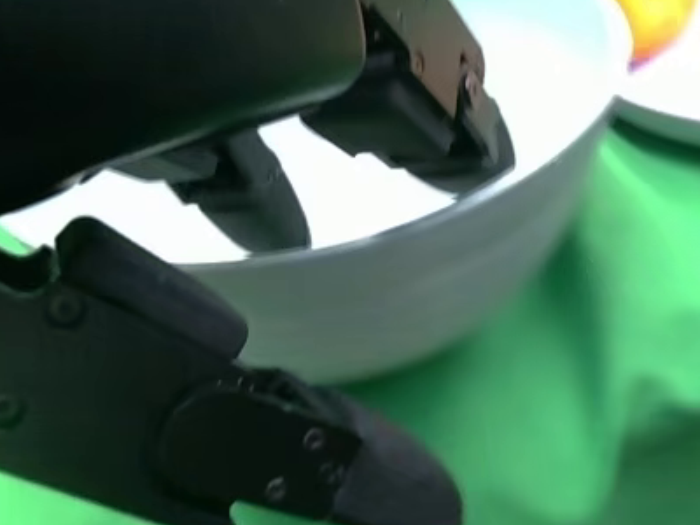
Q: Less than 100 millimetres between the lens and point [62, 16]?
A: yes
Q: Less than 200 millimetres between the lens and point [179, 459]?
A: yes
Q: Less than 40 millimetres between the lens and point [98, 76]?
A: no
Q: Less than 200 millimetres between the lens and point [226, 487]?
A: yes
Q: Less than 80 millimetres between the lens and point [126, 356]?
A: no
